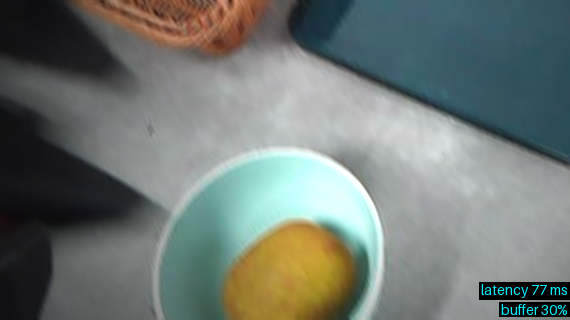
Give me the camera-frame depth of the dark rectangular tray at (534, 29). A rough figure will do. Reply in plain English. I'd estimate 48 cm.
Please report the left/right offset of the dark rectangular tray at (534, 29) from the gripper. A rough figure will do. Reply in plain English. I'd say 12 cm to the right.
